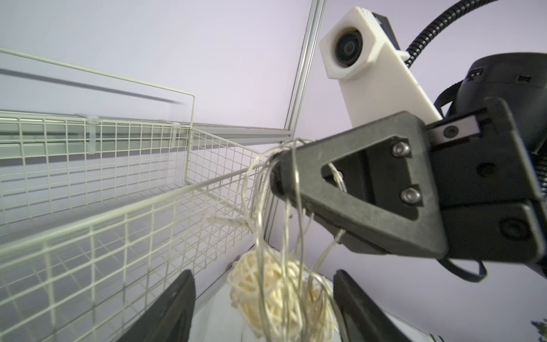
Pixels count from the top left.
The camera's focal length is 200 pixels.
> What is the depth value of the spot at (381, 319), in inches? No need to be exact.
The camera sees the spot at (381, 319) at a depth of 3 in.
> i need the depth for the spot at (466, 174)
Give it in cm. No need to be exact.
The distance from the camera to the spot at (466, 174) is 10 cm.
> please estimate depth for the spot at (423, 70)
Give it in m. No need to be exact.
Along the camera's viewing axis, the spot at (423, 70) is 0.52 m out.
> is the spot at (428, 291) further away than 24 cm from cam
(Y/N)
Y
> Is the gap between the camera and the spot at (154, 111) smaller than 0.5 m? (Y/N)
Y
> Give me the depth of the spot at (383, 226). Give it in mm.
From the viewpoint of this photo, the spot at (383, 226) is 79 mm away.
